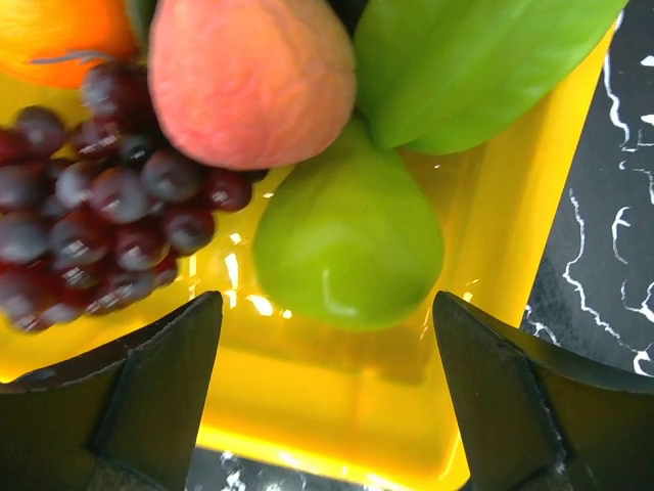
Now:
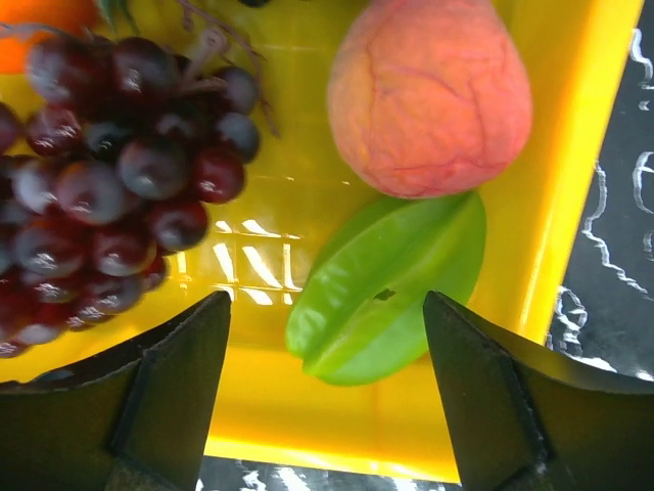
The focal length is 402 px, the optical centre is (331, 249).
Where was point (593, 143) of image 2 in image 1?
[552, 193]
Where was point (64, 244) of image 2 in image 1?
[92, 236]
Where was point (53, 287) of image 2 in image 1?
[78, 273]
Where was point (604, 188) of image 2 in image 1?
[582, 236]
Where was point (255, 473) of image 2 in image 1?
[238, 473]
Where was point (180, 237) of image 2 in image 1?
[189, 238]
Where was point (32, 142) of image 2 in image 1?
[76, 148]
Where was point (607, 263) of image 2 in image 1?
[583, 306]
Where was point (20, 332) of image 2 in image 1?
[45, 311]
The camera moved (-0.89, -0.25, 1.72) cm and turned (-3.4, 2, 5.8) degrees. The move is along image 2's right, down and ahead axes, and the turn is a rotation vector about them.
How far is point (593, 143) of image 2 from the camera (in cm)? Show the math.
Match in image 1: (552, 193)
Lens distortion: small
With the camera's turn undone = (552, 193) rotated by (3.4, -2, -5.8) degrees = (529, 148)
Shift in x = 529 - 593 = -64 px
Pixels from centre = 529 - 331 = 198 px
Depth = (focal length * move right - pixels from centre * move ahead) / shift = (402 * (-0.89) - 198 * 1.72) / (-64) = (-357.78 - 340.56) / (-64) = -698.34 / (-64) = 10.9 cm
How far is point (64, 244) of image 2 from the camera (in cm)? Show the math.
Match in image 1: (92, 236)
Lens distortion: small
With the camera's turn undone = (92, 236) rotated by (3.4, -2, -5.8) degrees = (71, 237)
Shift in x = 71 - 64 = 7 px, too small to triangulate
Estimated depth: about 12.6 cm
